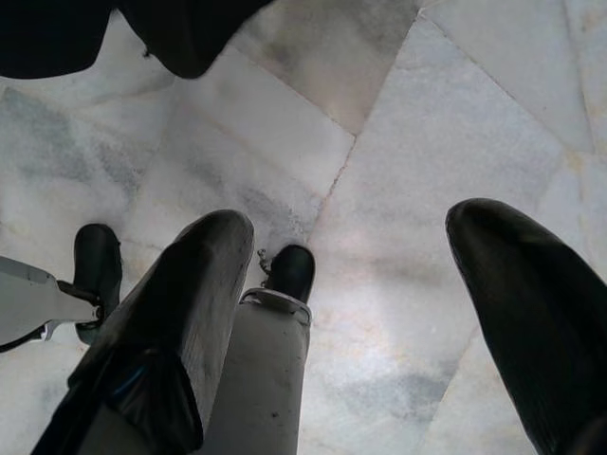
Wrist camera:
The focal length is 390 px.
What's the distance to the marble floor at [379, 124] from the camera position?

About 23.4 inches

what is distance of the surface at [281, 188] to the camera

About 23.5 inches

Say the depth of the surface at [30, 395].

About 23.8 inches

